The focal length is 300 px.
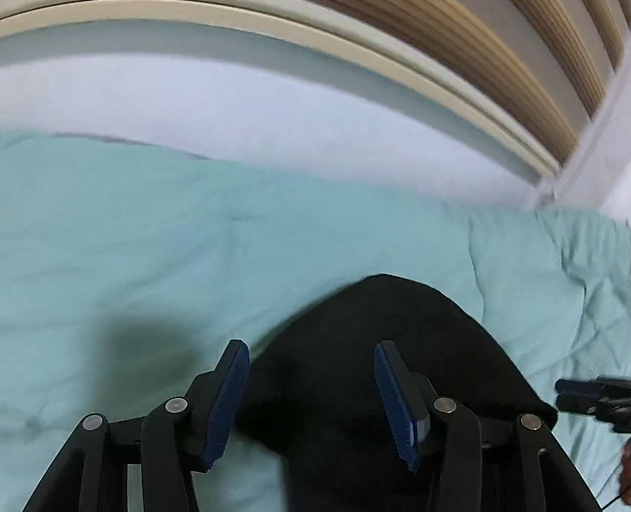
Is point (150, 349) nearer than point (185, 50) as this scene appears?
Yes

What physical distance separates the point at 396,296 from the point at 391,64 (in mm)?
291

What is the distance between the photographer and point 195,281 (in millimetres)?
242

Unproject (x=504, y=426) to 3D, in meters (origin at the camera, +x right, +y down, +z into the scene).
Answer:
(0.055, 0.049, 0.063)

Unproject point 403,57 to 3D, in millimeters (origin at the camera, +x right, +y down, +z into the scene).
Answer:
(116, -263, 318)

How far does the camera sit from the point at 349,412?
0.180 m

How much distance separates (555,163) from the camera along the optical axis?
57.7cm

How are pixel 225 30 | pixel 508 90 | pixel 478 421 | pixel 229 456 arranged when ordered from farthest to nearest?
1. pixel 508 90
2. pixel 225 30
3. pixel 229 456
4. pixel 478 421

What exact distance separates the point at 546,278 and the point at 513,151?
271 mm

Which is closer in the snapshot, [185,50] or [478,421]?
[478,421]

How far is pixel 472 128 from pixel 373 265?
36.5 cm

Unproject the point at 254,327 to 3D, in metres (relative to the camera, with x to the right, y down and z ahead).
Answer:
(-0.052, 0.061, 0.249)

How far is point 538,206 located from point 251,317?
2.851 ft

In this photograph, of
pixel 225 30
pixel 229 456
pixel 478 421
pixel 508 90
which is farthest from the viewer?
pixel 508 90

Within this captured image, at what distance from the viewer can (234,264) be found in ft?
0.876

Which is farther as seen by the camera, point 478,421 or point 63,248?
point 63,248

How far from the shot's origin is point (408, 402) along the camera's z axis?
7.4cm

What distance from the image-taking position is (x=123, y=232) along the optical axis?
225mm

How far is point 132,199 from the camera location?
244 millimetres

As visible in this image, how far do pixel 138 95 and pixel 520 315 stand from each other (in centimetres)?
63.4

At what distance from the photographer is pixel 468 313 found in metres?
0.360

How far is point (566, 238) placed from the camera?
21.15 inches

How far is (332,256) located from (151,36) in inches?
13.45
